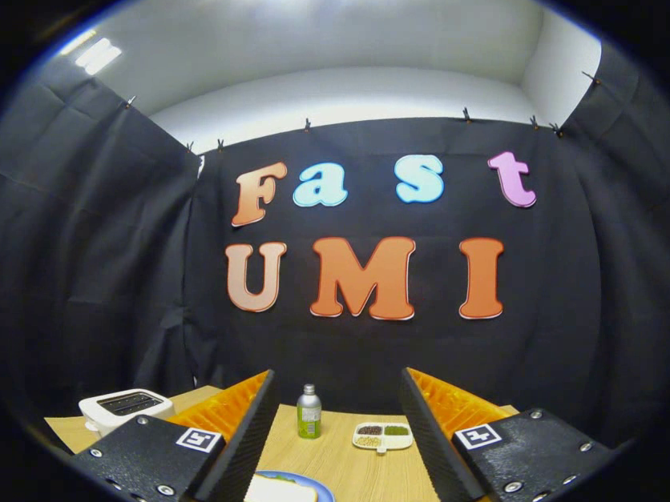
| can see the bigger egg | No |
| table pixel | (333, 455) |
